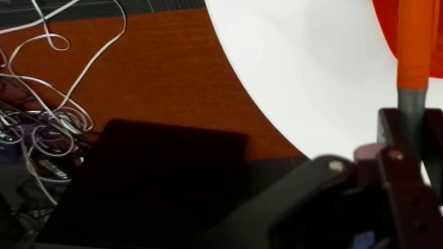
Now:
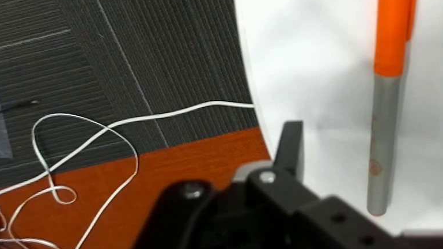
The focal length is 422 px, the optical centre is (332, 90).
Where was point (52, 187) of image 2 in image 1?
[47, 34]
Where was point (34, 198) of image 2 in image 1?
[31, 42]
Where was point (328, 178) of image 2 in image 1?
[246, 38]
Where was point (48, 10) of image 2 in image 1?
out of view
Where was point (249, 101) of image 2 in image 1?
out of view
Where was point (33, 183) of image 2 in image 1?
[29, 28]
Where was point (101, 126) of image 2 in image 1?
out of view
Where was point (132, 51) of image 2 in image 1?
out of view
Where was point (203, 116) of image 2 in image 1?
out of view
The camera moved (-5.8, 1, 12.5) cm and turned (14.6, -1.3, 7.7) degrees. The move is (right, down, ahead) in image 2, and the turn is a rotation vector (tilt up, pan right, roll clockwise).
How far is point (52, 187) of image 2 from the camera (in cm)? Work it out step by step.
Same point in image 1: (47, 34)
Lens distortion: small
Without the rotation = (47, 34) rotated by (-14.6, 1.3, -7.7) degrees = (60, 180)
Disparity in x = 60 − 52 = 8 px, too small to triangulate
Depth ≈ 110.3 cm
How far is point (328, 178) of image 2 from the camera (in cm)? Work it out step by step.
Same point in image 1: (246, 38)
Lens distortion: small
Without the rotation = (246, 38) rotated by (-14.6, 1.3, -7.7) degrees = (257, 157)
Disparity in x = 257 − 328 = -71 px
Pixels from centre = 257 − 332 = -75 px
Depth = (focal length × move right − pixels from centre × move ahead) / disparity = (422 × (-5.8) − (-75) × 12.5) / (-71) = (-2447.6 − (-937.5)) / (-71) = -1510.1 / (-71) = 21.3 cm
